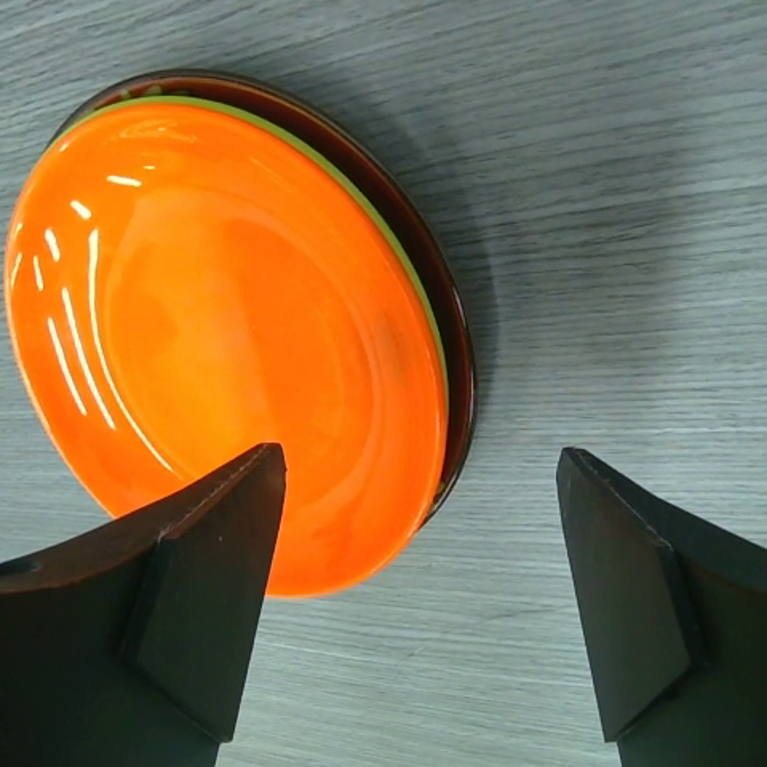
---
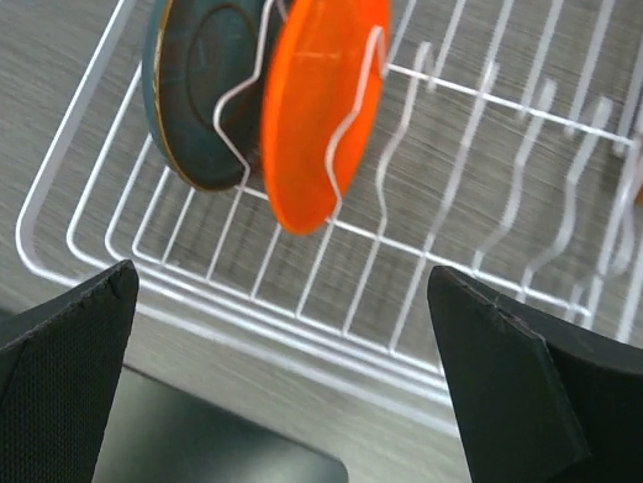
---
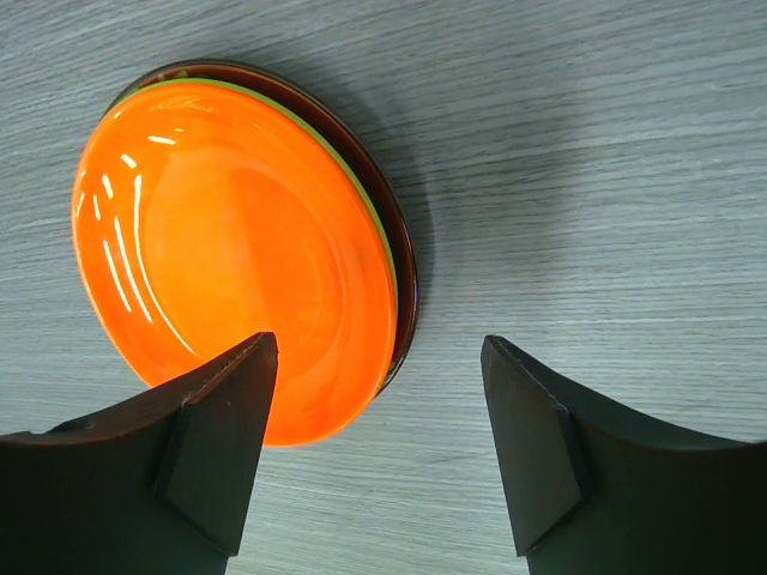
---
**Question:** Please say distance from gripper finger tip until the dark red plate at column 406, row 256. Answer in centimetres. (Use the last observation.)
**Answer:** Around 3.6 cm, I'd say.

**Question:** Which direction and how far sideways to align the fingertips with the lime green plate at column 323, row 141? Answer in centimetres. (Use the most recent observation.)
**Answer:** 1.7 cm to the left to line up with the lime green plate at column 323, row 141.

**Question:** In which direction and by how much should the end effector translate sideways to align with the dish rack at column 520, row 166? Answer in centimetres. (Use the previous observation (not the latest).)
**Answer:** Around 15.2 cm to the right.

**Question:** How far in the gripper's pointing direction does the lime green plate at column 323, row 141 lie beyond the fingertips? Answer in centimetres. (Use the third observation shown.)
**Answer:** Approx. 5.1 cm.

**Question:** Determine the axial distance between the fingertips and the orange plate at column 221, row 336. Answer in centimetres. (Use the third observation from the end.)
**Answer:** Close to 5.4 cm.

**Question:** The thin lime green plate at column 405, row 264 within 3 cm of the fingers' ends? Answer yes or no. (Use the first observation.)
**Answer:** no

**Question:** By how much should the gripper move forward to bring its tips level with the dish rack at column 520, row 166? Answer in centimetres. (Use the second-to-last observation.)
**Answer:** Around 14.9 cm to go.

